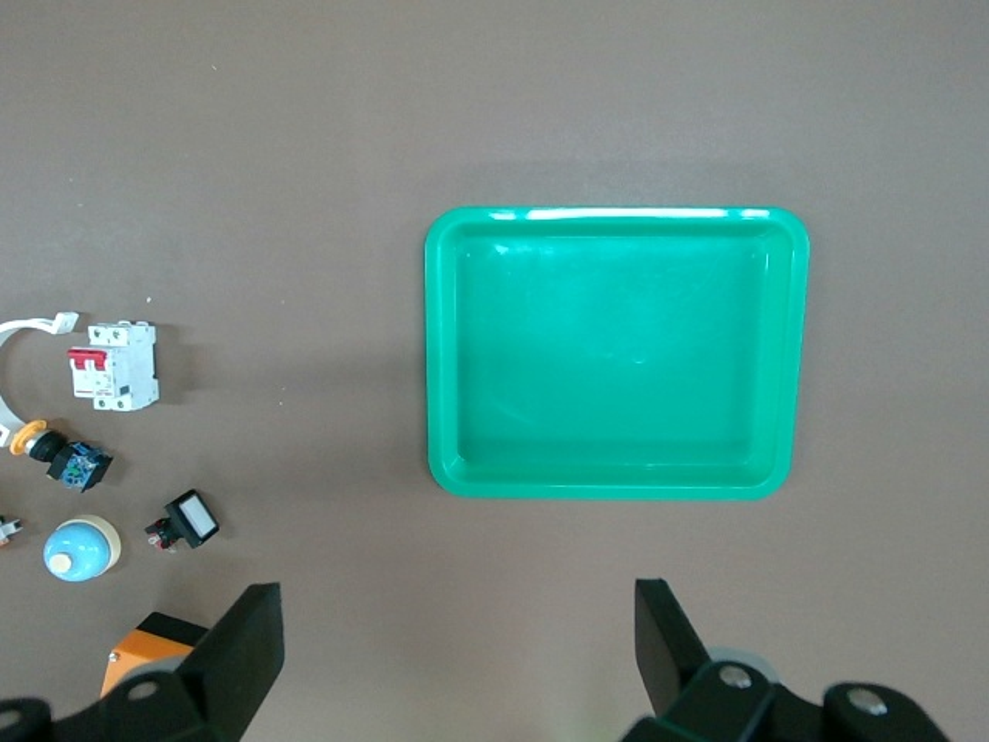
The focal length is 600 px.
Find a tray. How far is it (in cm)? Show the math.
Position in the image: (612, 348)
Opposite edges: (427, 353), (799, 353)
Apparent size = 799 − 427 = 372 px
True size ≈ 33.0 cm
Depth = focal length × true size / apparent size = 600 × 33.0 / 372 = 53.2 cm
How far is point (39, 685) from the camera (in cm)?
64.6
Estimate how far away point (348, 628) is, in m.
0.618
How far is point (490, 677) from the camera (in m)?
0.621
